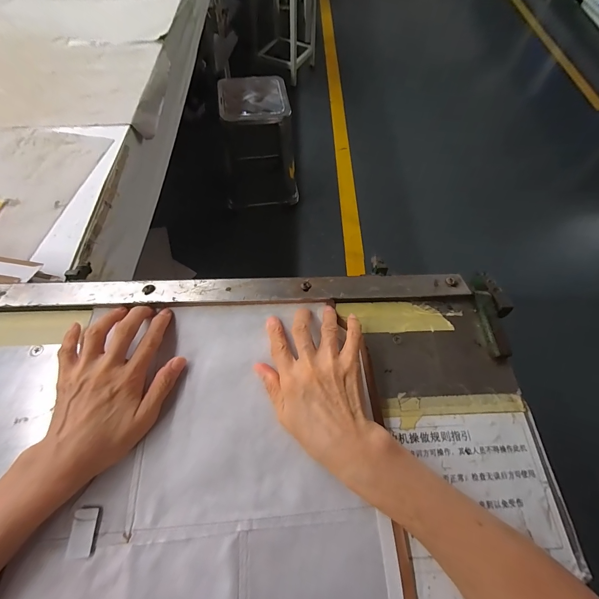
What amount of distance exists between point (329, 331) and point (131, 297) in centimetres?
22.6

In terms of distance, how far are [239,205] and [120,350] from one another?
1.414 metres

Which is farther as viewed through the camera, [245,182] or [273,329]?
[245,182]

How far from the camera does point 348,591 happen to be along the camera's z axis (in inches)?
9.23

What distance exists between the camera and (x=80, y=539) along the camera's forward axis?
9.51 inches

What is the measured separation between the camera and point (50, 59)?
2.576 feet

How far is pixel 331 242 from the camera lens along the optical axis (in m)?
1.469

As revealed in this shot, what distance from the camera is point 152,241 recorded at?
1366mm

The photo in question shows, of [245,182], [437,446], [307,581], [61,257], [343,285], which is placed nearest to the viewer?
[307,581]

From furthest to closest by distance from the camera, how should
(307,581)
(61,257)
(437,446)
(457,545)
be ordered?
1. (61,257)
2. (437,446)
3. (307,581)
4. (457,545)

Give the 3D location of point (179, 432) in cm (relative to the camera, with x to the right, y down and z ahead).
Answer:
(-11.5, 12.8, 28.2)

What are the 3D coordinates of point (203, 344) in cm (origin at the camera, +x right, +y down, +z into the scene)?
(-10.6, 4.9, 32.1)

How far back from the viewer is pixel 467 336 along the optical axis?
1.114ft

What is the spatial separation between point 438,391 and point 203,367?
24.9 centimetres

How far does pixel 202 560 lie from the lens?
24.0cm

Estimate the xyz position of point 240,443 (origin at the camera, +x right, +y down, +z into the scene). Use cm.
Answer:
(-5.6, 13.7, 27.9)

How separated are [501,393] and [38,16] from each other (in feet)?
4.877

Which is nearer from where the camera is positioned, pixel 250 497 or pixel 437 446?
pixel 250 497

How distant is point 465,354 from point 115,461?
1.204ft

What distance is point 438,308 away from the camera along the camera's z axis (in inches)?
13.97

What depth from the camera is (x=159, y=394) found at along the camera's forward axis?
28.1cm

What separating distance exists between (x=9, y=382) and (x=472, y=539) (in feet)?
1.445

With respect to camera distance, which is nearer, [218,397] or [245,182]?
[218,397]
